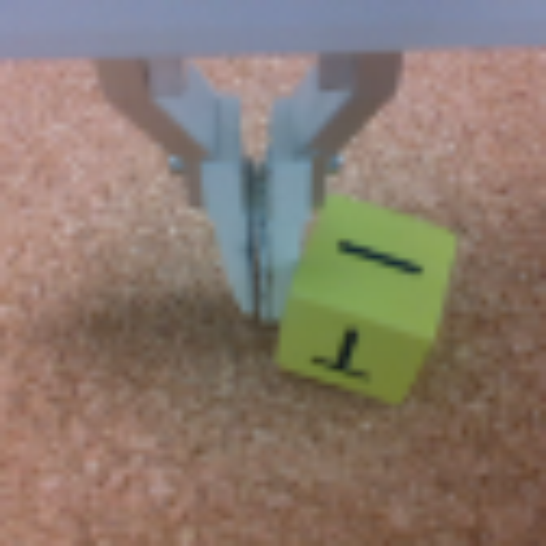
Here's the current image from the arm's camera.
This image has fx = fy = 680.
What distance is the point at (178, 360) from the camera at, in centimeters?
~18.6 centimeters.
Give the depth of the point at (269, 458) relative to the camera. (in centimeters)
~16.8 centimeters.
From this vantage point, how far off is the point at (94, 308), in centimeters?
~19.7 centimeters.
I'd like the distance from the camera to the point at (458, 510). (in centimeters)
~15.9 centimeters.
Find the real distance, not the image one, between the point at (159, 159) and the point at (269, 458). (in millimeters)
~116 millimeters.
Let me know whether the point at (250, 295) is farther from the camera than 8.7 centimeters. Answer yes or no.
Yes.
